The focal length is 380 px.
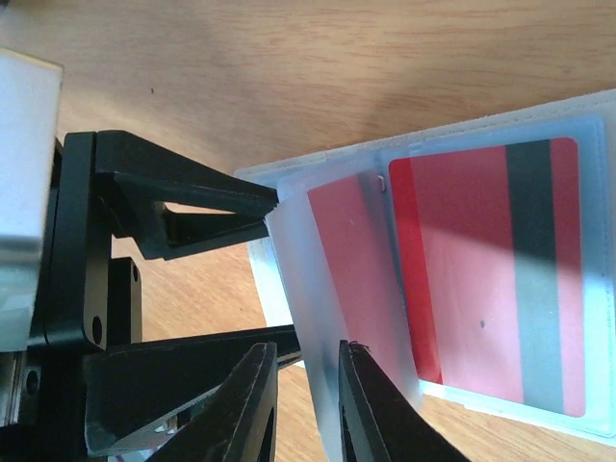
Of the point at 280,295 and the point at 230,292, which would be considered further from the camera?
the point at 230,292

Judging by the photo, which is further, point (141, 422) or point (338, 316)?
point (338, 316)

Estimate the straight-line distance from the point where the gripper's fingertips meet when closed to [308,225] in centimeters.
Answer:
3.8

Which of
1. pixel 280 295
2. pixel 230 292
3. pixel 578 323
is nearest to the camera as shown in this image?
pixel 578 323

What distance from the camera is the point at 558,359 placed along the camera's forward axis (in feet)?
0.384

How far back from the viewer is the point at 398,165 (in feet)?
0.430

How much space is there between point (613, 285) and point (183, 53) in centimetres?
20.4

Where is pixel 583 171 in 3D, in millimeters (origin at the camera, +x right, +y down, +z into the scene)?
(75, -15, 101)

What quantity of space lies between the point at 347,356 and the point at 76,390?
7.1 cm

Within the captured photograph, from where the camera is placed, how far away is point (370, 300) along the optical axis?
0.431 feet

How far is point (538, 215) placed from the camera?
109 mm

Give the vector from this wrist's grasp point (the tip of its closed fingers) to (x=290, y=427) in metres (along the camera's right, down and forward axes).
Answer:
(-0.010, 0.086, 0.131)

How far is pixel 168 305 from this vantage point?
284mm

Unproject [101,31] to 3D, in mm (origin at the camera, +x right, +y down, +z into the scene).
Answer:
(-130, -126, 239)

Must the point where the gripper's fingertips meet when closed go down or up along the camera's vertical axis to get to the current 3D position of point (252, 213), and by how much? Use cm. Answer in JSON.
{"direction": "up", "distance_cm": 4.0}

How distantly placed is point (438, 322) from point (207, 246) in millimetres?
99

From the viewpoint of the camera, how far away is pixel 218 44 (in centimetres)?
17.8

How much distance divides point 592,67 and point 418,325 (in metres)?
0.097

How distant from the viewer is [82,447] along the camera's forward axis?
0.091 m

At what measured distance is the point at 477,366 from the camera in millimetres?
134

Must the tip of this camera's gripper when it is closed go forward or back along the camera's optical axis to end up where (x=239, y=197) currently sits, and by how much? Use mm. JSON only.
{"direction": "forward", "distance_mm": 41}

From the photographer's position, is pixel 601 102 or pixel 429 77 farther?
pixel 429 77

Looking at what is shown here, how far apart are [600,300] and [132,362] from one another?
129 millimetres

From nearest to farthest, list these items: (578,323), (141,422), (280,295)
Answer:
(141,422), (578,323), (280,295)

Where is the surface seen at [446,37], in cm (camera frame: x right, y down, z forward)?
(4.3, -5.9, 11.5)

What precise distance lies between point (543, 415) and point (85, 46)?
1.072 ft

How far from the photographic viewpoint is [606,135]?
0.096 m
